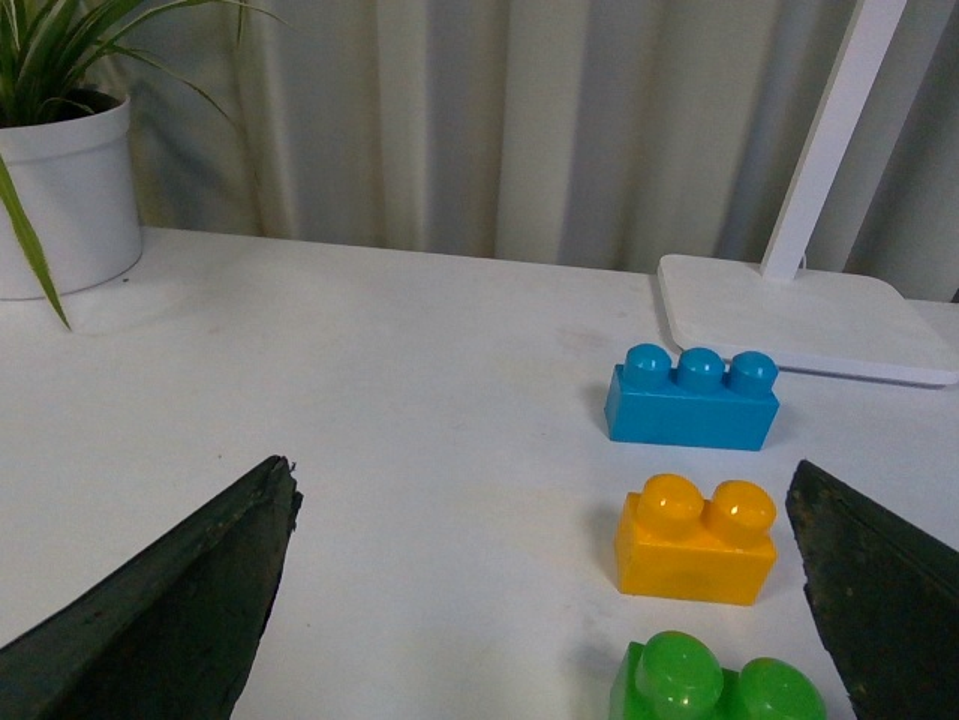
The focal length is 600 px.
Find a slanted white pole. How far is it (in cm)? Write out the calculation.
Location: (832, 135)
Edge pixels: (811, 129), (847, 143)
Apparent size = √((847 - 811)² + (143 - 129)²) = 39 px
True size ≈ 3.2 cm
Distance = focal length × true size / apparent size = 600 × 3.2 / 39 = 49.2 cm
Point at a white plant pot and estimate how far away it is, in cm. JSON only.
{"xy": [66, 194], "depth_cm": 45.1}
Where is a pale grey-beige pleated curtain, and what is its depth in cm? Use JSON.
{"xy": [496, 120], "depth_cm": 61.1}
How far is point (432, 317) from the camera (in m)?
0.501
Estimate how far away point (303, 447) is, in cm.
36.4
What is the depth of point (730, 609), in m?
0.281
